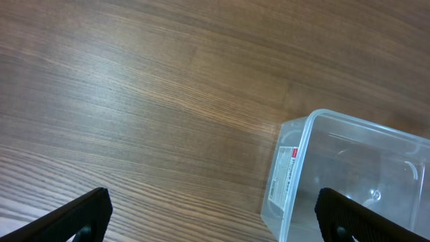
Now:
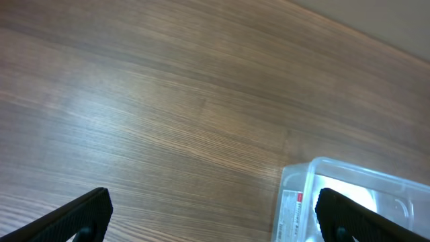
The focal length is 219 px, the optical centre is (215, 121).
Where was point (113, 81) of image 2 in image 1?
[93, 26]
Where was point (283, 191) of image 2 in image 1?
[280, 147]
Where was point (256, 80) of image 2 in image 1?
[257, 25]
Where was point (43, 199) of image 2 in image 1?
[28, 149]
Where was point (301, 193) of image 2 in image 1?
[296, 148]
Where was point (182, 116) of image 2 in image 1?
[170, 65]
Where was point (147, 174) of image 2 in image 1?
[133, 126]
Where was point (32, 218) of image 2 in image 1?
[20, 168]
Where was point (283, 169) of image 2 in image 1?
[282, 125]
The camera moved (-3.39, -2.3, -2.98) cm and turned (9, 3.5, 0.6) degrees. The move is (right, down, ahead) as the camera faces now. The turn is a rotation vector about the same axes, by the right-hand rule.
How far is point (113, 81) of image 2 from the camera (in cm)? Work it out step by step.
Same point in image 1: (93, 26)
Lens distortion: small
Corrected for the turn = (93, 26) rotated by (-9, -3.5, -0.6) degrees = (81, 63)
Parallax in x = 81 - 113 = -32 px
Pixels from centre = 81 - 215 = -134 px
Depth = (focal length × move right - pixels from centre × move ahead) / parallax = (219 × (-3.39) - (-134) × (-2.98)) / (-32) = (-742.41 - 399.32) / (-32) = -1141.73 / (-32) = 35.7 cm
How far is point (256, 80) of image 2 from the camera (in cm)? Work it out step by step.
Same point in image 1: (257, 25)
Lens distortion: small
Corrected for the turn = (257, 25) rotated by (-9, -3.5, -0.6) degrees = (241, 64)
Parallax in y = 64 - 80 = -16 px
Pixels from centre = 64 - 121 = -57 px
Depth = (focal length × move down - pixels from centre × move ahead) / parallax = (219 × (-2.3) - (-57) × (-2.98)) / (-16) = (-503.7 - 169.86) / (-16) = -673.56 / (-16) = 42.1 cm
